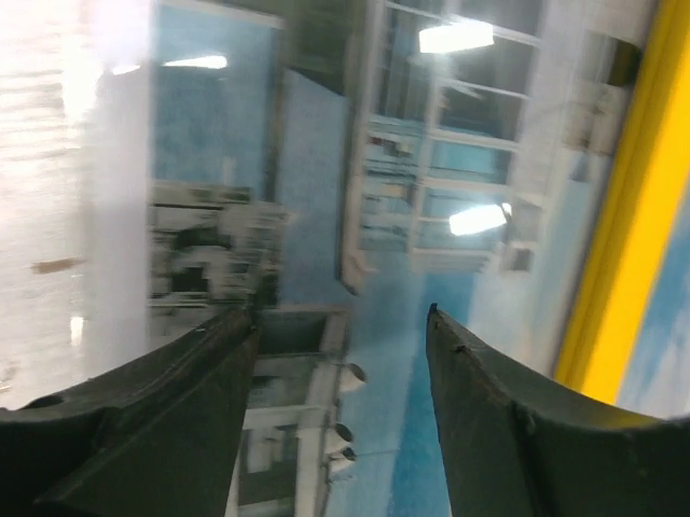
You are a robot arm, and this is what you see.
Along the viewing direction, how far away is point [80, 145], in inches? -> 5.0 in
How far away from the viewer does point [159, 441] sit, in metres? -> 0.078 m
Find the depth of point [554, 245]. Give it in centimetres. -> 19.1 cm
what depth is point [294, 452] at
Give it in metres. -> 0.175 m
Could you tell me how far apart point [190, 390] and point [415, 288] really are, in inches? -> 3.9 in
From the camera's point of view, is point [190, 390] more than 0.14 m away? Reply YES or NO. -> NO
